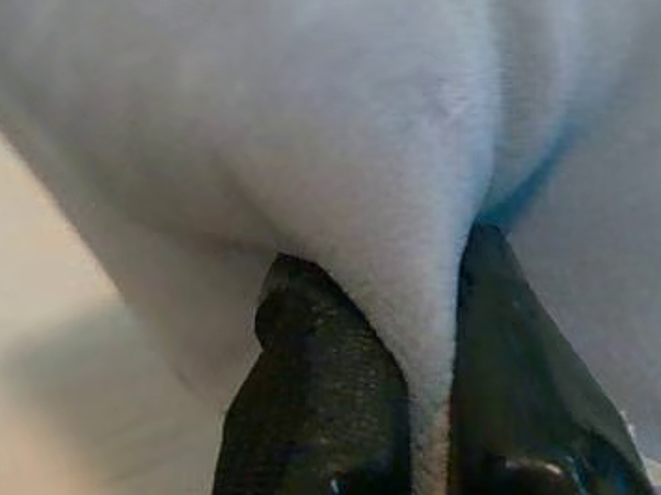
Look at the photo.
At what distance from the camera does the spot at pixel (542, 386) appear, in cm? The spot at pixel (542, 386) sits 6.3 centimeters from the camera.
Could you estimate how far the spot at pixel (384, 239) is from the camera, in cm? The spot at pixel (384, 239) appears at a camera distance of 7.1 centimeters.
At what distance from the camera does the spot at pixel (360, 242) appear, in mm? The spot at pixel (360, 242) is at a depth of 72 millimeters.
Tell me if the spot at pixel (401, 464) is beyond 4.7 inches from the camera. no
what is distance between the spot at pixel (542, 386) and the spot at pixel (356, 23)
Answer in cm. Measured in 3D, the distance from the spot at pixel (542, 386) to the spot at pixel (356, 23) is 4.4 centimeters.
